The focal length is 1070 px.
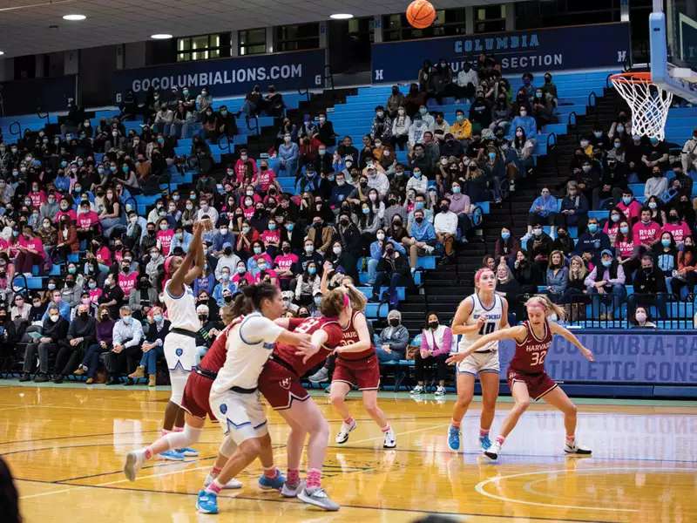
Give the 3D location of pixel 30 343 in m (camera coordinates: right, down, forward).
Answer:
(-6.64, 1.72, 22.42)

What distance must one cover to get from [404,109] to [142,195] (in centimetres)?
736

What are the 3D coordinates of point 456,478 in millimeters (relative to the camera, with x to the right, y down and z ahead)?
(1010, 2016, 9977)

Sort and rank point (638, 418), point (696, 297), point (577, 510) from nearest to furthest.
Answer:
point (577, 510) → point (638, 418) → point (696, 297)

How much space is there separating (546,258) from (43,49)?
1853 cm

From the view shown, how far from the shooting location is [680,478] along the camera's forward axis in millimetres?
9938

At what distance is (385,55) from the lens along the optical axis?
2897 cm

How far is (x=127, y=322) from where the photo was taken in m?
21.3

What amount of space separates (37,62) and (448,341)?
24.4 meters

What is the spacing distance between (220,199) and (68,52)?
13.8m

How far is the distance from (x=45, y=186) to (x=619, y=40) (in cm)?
1542

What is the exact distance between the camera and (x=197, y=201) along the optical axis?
84.3 ft

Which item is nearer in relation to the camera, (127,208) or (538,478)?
(538,478)

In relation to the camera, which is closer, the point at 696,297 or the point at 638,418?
the point at 638,418

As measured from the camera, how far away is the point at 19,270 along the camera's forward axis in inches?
1007

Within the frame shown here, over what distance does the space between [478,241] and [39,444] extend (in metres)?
11.6

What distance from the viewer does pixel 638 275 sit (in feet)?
59.8

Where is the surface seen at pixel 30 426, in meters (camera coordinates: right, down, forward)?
(-4.29, 2.23, 14.45)

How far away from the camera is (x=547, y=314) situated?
11.2 metres

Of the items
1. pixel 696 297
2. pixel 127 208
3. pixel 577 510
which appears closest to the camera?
pixel 577 510

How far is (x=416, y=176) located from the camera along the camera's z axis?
23.0 meters

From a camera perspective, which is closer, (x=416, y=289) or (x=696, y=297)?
(x=696, y=297)

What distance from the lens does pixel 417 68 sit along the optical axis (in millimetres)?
28484
